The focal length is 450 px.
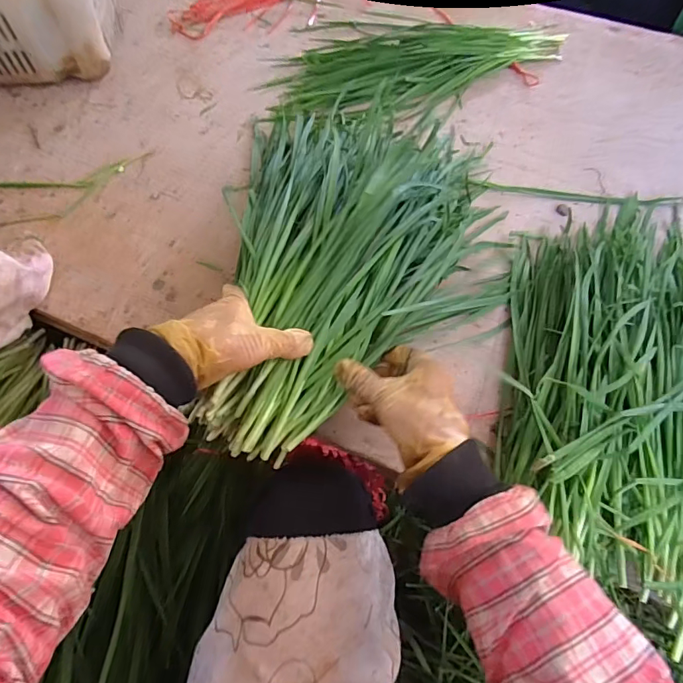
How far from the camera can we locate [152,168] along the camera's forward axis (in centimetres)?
60.1

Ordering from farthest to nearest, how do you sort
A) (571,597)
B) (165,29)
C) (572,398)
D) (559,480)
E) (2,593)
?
(165,29)
(572,398)
(559,480)
(571,597)
(2,593)

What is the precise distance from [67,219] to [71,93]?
0.829ft

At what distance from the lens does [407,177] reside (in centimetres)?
45.0

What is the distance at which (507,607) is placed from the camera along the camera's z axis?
0.269 m

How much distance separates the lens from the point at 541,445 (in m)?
0.397

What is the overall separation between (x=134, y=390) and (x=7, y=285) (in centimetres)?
29.0

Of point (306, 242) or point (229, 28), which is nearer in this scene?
point (306, 242)

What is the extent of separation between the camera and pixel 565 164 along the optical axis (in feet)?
2.111

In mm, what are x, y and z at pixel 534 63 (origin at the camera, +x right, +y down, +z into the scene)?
(316, -454, 744)

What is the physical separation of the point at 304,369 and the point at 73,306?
0.291m

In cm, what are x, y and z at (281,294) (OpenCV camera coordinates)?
(-5.3, -4.2, 39.8)

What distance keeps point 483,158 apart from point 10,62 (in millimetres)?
671

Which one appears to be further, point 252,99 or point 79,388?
point 252,99

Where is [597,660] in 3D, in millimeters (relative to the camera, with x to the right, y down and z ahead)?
(137, 171, 244)

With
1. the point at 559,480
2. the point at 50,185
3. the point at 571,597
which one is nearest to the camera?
the point at 571,597

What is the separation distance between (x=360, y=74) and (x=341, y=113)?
0.083 m

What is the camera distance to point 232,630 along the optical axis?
36.4 cm

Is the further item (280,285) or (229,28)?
(229,28)

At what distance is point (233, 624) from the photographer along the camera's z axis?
36.6 cm

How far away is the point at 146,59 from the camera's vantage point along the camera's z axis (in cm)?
71.1

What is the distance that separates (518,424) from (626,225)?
1.072 feet

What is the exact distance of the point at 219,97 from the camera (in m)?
0.677
